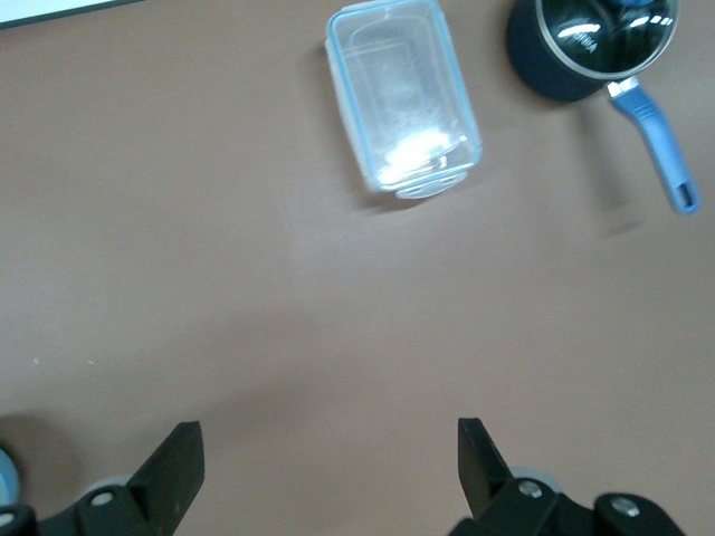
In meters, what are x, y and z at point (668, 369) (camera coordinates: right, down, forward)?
(0.425, 0.137, 0.590)

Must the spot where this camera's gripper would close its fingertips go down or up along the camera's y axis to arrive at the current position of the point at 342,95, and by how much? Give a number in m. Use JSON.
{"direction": "up", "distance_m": 0.250}

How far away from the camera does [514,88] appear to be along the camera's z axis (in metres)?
0.56

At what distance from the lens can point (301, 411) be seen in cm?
53.0

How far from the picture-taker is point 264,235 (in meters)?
0.52

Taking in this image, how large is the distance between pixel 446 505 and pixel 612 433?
246 millimetres

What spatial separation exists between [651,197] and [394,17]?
41.6cm

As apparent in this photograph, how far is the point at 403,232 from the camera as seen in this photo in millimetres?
544

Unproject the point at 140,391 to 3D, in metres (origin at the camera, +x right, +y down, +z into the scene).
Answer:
(-0.261, 0.144, 0.509)

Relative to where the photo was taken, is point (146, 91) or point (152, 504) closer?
point (152, 504)

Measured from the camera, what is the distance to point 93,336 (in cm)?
50.1

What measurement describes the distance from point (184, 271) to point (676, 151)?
1.921 feet

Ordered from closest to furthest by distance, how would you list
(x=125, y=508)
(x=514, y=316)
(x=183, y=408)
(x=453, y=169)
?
(x=125, y=508) < (x=453, y=169) < (x=183, y=408) < (x=514, y=316)

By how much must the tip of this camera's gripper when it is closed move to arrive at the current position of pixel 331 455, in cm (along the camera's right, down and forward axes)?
(-2.5, 17.0, 37.1)

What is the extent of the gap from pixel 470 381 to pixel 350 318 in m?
0.18

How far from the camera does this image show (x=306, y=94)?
0.53 metres

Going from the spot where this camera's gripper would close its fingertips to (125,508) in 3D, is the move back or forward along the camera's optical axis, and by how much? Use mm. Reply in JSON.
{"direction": "back", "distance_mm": 64}

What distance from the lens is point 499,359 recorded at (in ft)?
1.84

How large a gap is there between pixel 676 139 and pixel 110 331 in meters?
0.77

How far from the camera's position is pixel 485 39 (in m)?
0.55

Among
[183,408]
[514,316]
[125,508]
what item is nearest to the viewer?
[125,508]

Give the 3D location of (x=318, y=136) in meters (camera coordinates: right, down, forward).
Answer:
(-0.051, -0.163, 0.528)

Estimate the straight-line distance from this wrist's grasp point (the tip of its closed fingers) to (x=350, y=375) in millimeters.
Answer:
380

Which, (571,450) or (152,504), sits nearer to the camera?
(152,504)

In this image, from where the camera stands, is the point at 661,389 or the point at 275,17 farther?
the point at 661,389

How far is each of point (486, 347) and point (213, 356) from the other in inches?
13.43

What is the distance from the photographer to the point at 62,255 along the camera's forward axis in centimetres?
49.5
